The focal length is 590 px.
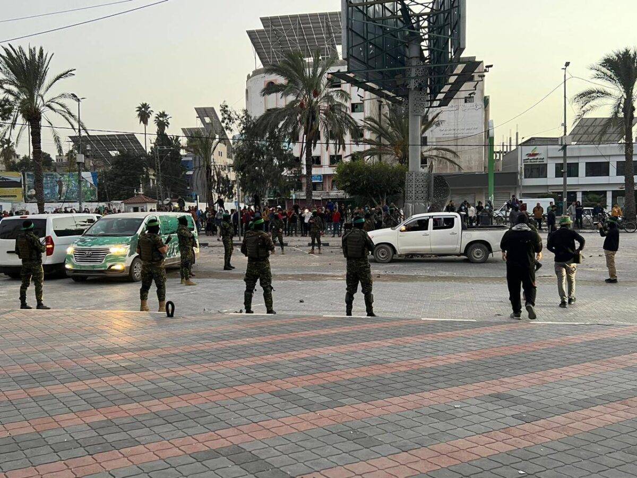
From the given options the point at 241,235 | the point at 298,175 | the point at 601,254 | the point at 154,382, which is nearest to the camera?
the point at 154,382

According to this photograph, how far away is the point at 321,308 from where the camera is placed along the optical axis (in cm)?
1133

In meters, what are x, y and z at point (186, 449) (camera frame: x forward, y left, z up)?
(4.16, 0.93, -1.47)

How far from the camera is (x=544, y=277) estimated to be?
1569 centimetres

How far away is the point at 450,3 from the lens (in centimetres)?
2302

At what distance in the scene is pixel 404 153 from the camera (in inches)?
1638

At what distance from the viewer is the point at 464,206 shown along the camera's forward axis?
105ft

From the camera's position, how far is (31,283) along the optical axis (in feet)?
50.8

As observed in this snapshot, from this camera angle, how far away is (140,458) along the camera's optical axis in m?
4.00

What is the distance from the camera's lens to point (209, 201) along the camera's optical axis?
51.9m

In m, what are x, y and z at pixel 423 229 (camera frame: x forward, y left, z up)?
(19.09, -3.38, 0.30)

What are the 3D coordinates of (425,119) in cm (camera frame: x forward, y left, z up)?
(4734, -859, 952)

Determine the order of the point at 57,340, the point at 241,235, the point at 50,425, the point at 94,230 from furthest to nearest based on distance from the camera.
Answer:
the point at 241,235, the point at 94,230, the point at 57,340, the point at 50,425

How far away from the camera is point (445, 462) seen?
3.93m

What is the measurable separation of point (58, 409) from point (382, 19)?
70.4 feet

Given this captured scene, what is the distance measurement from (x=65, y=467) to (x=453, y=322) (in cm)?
625

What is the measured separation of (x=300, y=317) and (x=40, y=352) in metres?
3.73

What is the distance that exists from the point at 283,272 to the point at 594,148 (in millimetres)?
52631

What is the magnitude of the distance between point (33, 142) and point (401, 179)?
23.3 meters

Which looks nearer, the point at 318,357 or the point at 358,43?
the point at 318,357

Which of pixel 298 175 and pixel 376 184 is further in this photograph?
pixel 298 175

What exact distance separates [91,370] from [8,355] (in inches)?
55.5

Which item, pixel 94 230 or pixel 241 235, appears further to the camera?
pixel 241 235
